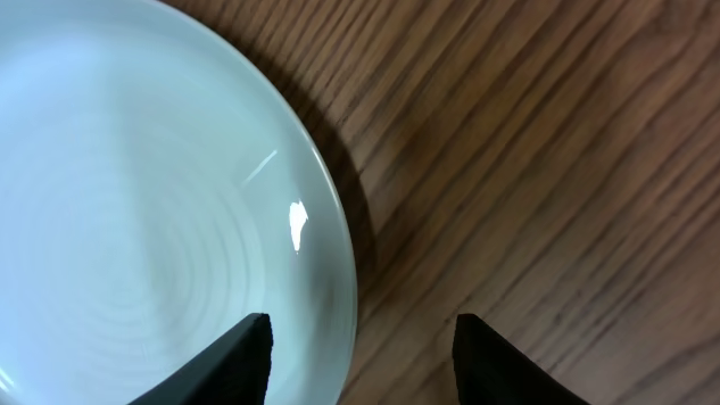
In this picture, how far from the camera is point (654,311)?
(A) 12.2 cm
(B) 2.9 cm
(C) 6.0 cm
A

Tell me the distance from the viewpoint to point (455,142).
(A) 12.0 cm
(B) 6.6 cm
A

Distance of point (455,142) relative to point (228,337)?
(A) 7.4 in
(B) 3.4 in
B

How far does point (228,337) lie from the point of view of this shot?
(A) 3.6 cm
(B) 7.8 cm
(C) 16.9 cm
B

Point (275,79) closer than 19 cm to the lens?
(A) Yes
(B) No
A

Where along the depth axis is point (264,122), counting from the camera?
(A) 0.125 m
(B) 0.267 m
A

